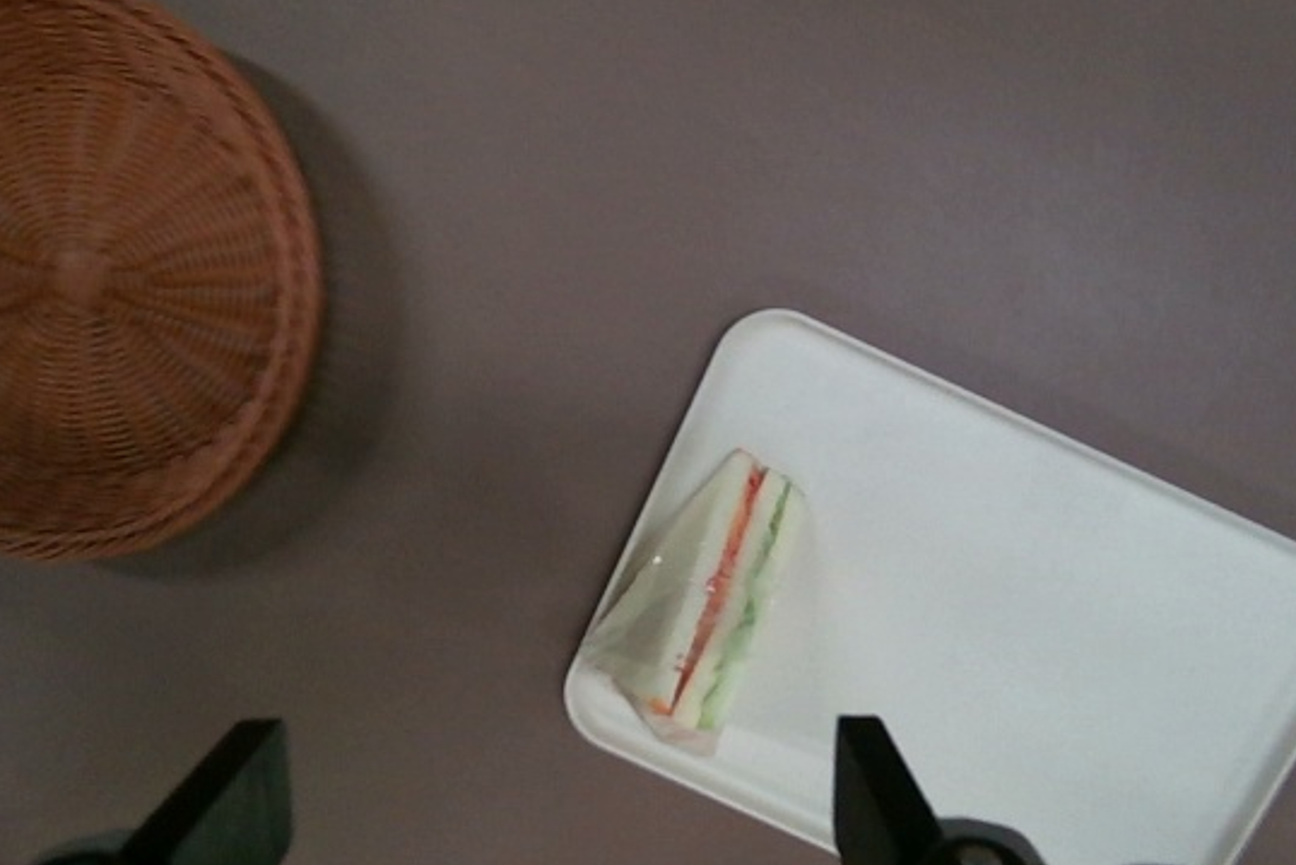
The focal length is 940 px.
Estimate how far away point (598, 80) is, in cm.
49.0
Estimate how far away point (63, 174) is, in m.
0.499
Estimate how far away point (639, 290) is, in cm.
50.2
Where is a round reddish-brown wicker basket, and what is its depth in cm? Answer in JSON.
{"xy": [114, 254], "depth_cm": 50.2}
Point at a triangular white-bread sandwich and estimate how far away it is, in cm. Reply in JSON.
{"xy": [670, 644], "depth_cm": 44.4}
